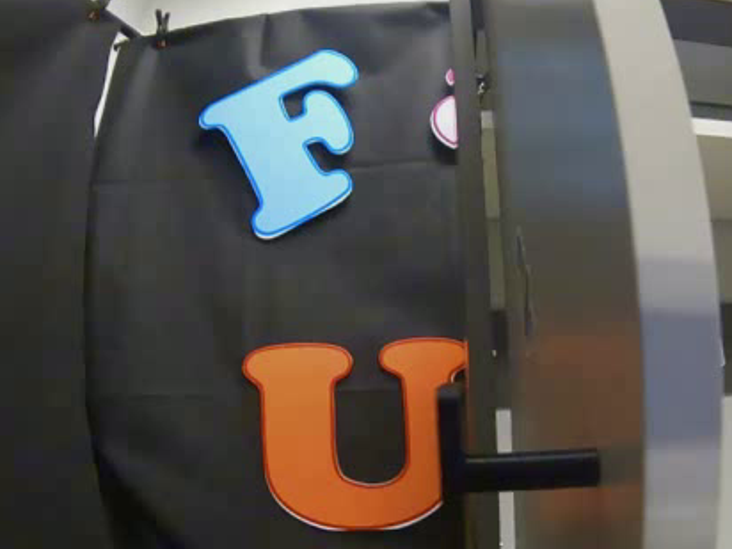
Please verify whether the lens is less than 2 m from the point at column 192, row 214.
Yes.
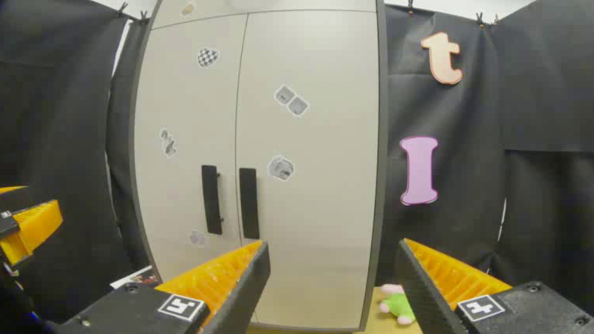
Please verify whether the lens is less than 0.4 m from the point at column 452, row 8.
No.
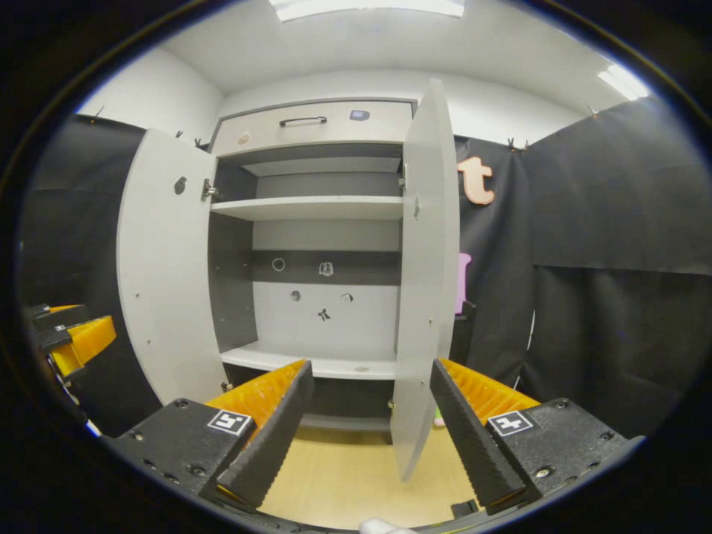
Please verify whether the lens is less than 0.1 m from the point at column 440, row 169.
No.
